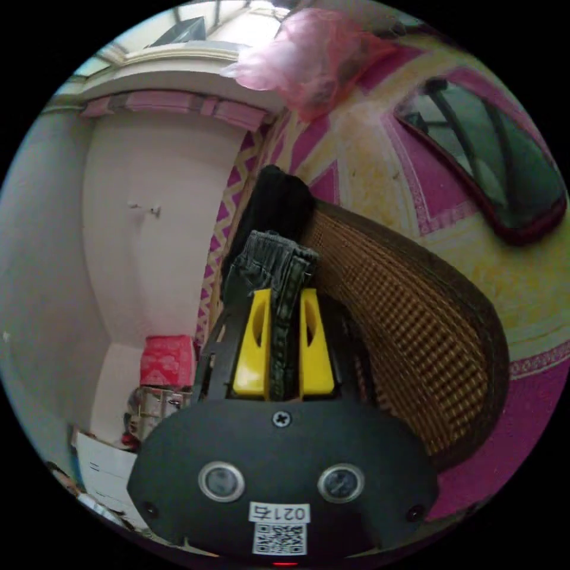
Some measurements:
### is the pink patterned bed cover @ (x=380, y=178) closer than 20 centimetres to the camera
no

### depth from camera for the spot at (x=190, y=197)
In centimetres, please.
202.3 centimetres

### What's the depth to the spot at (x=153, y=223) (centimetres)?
209.5 centimetres

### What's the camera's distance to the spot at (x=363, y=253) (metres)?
0.308 metres

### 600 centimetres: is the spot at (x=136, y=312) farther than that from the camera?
no

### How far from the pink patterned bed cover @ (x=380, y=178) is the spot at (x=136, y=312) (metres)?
4.597 metres

